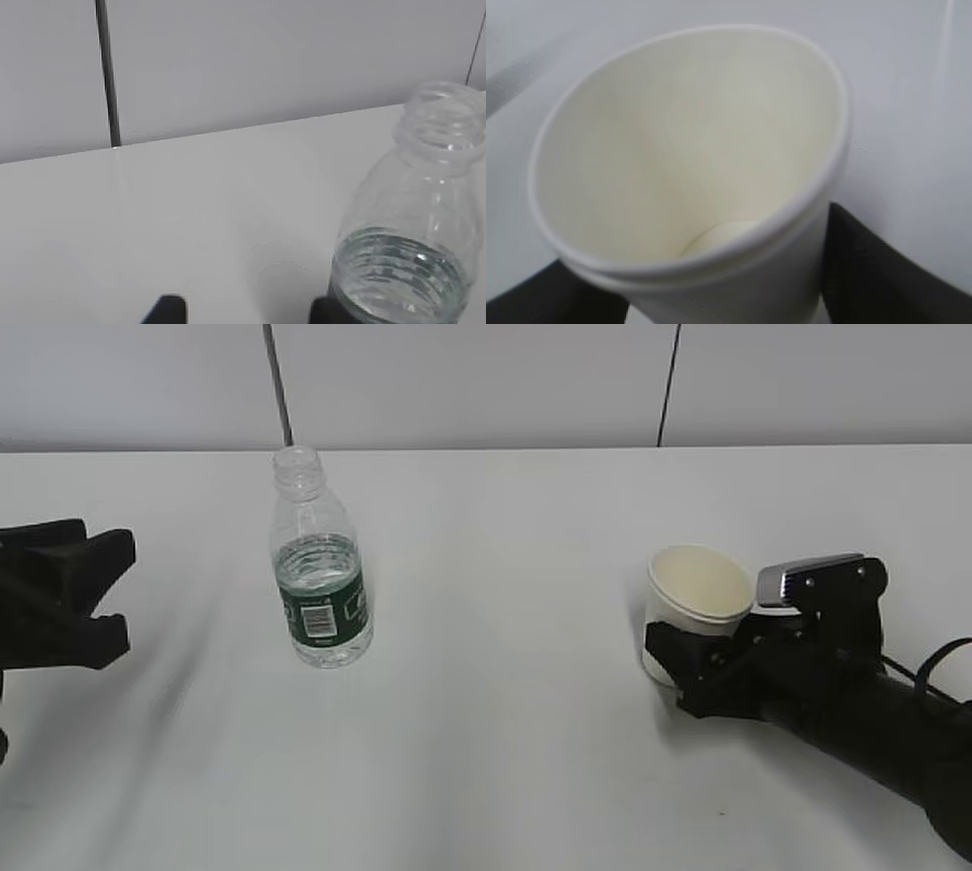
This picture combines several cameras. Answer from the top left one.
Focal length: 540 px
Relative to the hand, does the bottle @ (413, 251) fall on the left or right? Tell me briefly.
From what I can see, right.

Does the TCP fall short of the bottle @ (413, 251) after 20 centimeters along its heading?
no

